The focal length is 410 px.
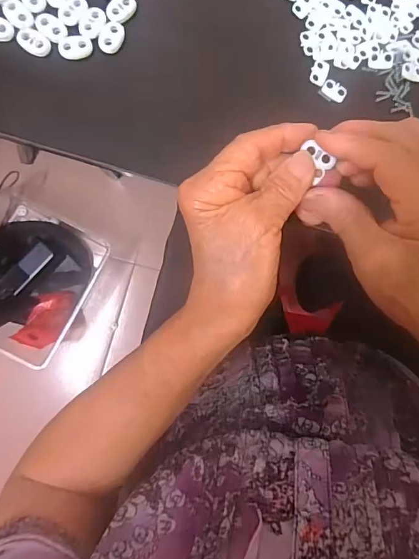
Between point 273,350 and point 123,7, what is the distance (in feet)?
1.026

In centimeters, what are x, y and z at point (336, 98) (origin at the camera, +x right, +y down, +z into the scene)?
(9.6, -13.8, 28.6)

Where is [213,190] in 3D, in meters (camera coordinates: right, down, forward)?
(0.003, -0.049, 0.214)

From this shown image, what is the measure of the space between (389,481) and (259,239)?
16.7 centimetres

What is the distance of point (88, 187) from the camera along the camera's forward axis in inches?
40.45

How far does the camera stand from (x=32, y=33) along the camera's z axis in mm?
274

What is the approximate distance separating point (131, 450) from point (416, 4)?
1.272 ft

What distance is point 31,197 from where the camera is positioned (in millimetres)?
985

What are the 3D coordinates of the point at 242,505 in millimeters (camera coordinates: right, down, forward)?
(21, 128, 255)

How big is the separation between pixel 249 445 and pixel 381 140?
21.1cm

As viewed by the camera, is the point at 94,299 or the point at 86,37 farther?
the point at 94,299

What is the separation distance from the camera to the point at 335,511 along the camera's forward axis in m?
0.244

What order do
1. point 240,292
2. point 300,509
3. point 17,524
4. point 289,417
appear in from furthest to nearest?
point 289,417
point 17,524
point 300,509
point 240,292

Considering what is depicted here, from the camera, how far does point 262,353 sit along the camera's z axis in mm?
400

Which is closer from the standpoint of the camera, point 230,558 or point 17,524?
point 230,558

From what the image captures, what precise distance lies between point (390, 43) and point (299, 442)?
0.297 meters

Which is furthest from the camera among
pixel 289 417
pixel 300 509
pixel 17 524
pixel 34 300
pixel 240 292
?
pixel 34 300

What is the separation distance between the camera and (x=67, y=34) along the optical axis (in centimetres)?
27.7

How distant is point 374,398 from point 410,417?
1.34 inches

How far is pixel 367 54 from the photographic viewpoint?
11.17 inches

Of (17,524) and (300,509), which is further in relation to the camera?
(17,524)

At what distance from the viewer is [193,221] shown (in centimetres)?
22.0

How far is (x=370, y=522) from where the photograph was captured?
0.235 m
